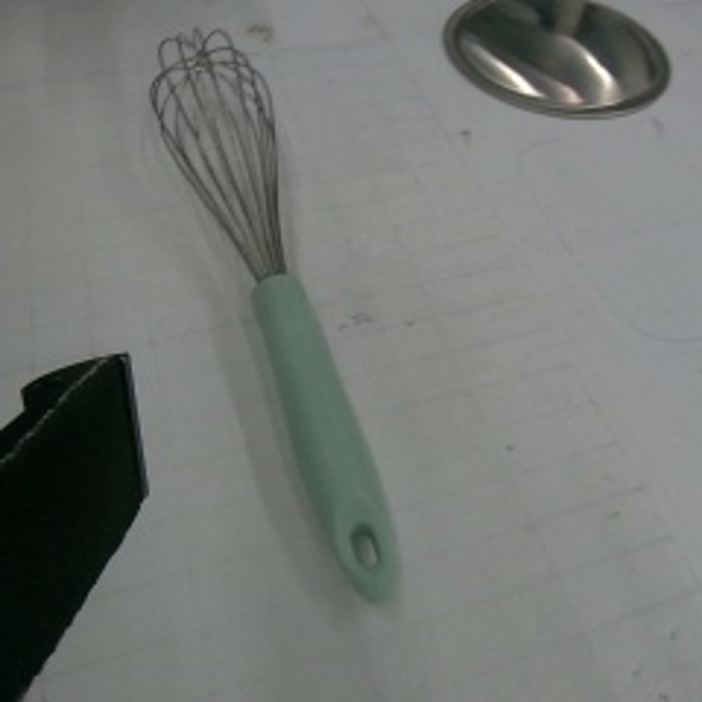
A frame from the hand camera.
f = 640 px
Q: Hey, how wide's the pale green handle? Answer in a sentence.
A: A grasp on the pale green handle requires a jaw opening of about 0.024 m.
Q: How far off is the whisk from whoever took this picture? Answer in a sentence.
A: The distance between the camera and the whisk comes out to 0.358 m.
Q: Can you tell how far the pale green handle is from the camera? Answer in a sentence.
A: By my estimate, the pale green handle is 0.222 m from the camera.
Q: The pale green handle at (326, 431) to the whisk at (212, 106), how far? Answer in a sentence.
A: In the real scene, the pale green handle at (326, 431) and the whisk at (212, 106) are separated by 0.227 m, point to point.
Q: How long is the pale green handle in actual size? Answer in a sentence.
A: The actual length of the pale green handle is close to 0.130 m.
